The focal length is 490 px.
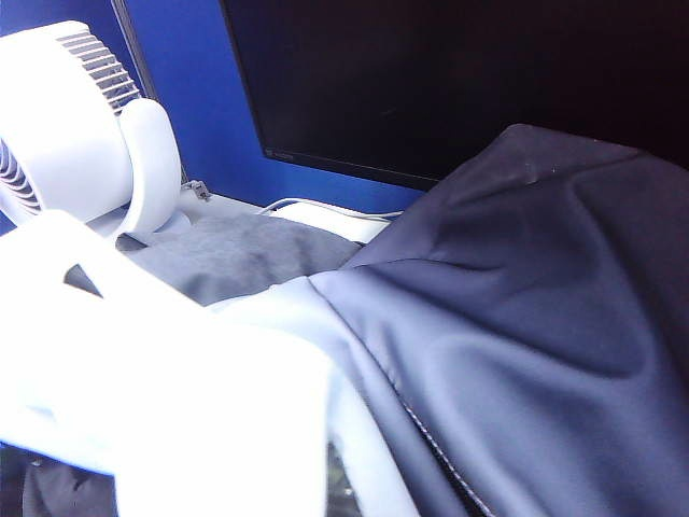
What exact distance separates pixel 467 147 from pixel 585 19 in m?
0.099

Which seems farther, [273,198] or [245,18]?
[273,198]

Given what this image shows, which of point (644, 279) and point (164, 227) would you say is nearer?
point (644, 279)

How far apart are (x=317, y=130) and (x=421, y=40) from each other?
12.5 centimetres

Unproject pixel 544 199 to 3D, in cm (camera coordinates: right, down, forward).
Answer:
(8.5, -2.5, 21.6)

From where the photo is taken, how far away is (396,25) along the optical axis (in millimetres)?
296

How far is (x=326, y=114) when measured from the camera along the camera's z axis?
376 millimetres

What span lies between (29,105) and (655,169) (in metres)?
0.493

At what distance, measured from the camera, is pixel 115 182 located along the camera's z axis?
0.510m

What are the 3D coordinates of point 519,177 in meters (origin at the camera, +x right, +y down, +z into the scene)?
(0.087, -0.041, 0.252)

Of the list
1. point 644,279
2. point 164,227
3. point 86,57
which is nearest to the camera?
point 644,279

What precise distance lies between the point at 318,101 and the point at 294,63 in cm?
3.2

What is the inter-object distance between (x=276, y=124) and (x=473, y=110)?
0.183 meters

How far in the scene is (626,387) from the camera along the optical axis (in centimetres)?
15.5

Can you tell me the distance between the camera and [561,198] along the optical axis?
0.211 metres

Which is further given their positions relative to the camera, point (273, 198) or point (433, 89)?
point (273, 198)

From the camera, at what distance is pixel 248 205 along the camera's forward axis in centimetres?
77.8

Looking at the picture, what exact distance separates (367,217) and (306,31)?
11.25 inches

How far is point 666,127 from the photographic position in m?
0.245

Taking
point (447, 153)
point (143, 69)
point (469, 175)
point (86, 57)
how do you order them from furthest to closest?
point (143, 69) > point (86, 57) > point (447, 153) > point (469, 175)

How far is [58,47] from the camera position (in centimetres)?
48.8

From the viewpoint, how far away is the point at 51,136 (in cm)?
45.1

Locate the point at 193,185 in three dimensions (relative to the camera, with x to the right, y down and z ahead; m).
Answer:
(-0.264, -0.119, 0.823)
